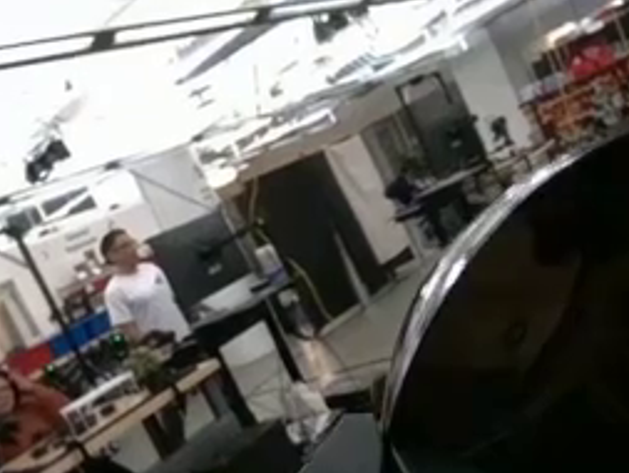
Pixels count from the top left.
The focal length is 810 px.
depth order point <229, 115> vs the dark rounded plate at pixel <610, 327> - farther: Point <229, 115>
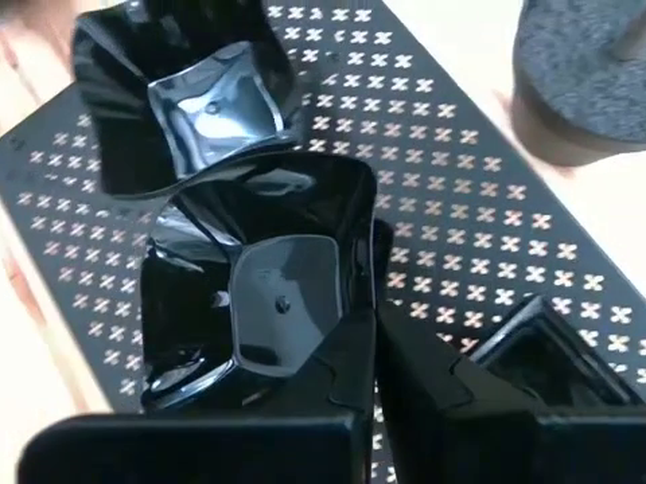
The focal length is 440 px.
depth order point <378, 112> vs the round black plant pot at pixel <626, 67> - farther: The round black plant pot at pixel <626, 67>
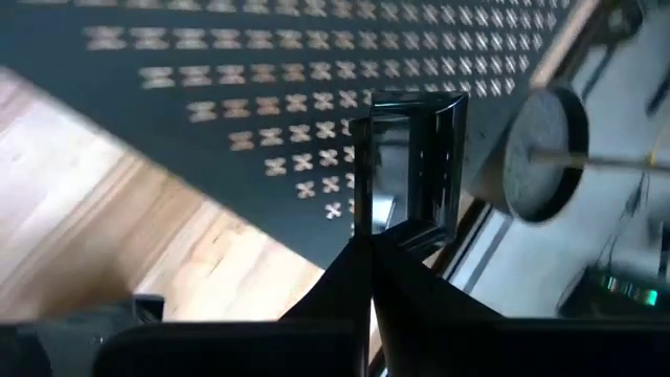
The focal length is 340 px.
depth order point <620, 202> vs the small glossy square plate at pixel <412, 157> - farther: Point <620, 202>
